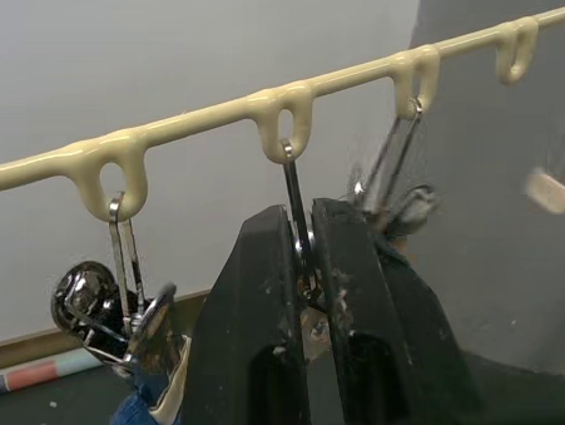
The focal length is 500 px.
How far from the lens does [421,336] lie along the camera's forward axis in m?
0.067

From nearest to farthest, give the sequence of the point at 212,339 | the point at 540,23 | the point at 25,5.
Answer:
the point at 212,339 < the point at 540,23 < the point at 25,5

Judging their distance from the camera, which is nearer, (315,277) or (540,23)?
(315,277)

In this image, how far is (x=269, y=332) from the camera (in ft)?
0.223

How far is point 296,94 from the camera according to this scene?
0.370 feet

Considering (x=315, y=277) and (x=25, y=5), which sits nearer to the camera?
(x=315, y=277)

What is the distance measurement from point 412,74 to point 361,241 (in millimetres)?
69

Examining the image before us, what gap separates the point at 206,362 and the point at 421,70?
0.337 ft

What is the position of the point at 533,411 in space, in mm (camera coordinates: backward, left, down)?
(-53, -26, 21)

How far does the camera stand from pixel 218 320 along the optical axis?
0.073 meters

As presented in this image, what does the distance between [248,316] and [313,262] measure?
2.7 cm

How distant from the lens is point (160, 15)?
665mm

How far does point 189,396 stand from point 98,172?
5.6 cm

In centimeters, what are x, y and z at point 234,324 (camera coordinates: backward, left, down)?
(-6.9, 0.7, 1.5)

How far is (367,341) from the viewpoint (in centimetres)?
6.5

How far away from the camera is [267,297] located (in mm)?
73

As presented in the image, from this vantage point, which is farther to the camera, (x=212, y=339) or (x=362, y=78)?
(x=362, y=78)

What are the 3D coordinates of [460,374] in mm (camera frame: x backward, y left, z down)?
(-64, -22, 20)

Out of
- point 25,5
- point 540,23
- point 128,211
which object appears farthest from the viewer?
point 25,5

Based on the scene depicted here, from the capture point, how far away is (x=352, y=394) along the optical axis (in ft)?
0.218

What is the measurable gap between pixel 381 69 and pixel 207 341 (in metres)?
0.087

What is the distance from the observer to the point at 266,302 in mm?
72
